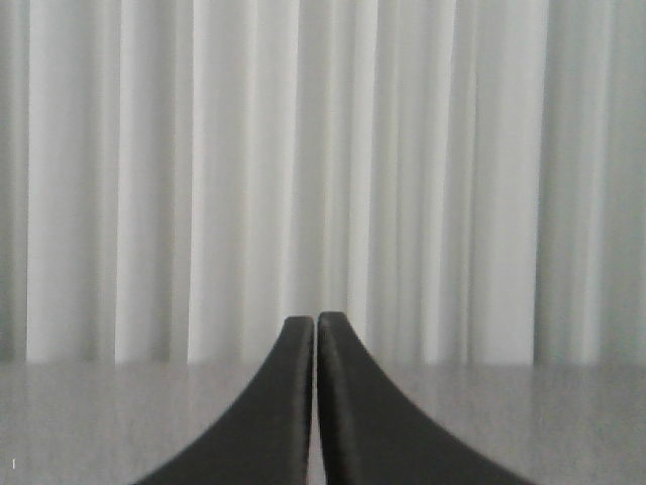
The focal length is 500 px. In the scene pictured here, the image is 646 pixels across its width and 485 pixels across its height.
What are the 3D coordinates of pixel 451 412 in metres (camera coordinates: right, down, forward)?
(0.176, 0.242, 0.638)

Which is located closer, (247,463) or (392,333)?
(247,463)

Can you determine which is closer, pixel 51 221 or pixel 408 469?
pixel 408 469

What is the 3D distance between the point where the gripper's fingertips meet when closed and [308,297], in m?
0.73

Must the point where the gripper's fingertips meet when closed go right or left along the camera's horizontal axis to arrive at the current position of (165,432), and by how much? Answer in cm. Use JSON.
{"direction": "left", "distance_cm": 16.7}

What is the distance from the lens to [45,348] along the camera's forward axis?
0.81 m

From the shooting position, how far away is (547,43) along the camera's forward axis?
0.82 meters

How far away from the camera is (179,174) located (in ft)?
2.73

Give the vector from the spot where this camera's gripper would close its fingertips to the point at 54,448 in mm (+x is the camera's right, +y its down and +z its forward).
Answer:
(-273, 210, 413)

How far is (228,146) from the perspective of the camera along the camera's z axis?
0.81 meters

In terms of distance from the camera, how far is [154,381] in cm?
73.0

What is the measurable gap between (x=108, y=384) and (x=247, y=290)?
0.832 feet

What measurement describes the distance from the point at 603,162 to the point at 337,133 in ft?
1.43

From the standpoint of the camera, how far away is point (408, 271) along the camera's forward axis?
858mm

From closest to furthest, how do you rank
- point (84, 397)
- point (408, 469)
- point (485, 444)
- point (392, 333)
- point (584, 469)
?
point (408, 469), point (584, 469), point (485, 444), point (84, 397), point (392, 333)

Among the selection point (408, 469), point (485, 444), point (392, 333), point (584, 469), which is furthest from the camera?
point (392, 333)

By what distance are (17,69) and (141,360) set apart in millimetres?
514

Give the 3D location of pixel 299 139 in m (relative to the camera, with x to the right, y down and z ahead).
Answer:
(-0.021, -0.130, 0.797)

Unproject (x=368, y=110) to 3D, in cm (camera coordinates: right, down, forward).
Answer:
(9.0, -17.7, 80.0)

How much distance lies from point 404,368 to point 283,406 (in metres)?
0.78

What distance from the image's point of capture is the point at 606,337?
0.86 meters

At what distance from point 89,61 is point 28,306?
1.321 ft

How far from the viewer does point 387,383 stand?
87mm

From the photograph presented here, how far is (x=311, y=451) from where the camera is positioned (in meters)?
0.54

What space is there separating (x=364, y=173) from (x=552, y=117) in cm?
33.0

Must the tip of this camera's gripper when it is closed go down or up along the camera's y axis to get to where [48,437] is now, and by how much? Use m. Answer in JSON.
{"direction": "down", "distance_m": 0.208}

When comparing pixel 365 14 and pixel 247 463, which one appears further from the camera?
pixel 365 14
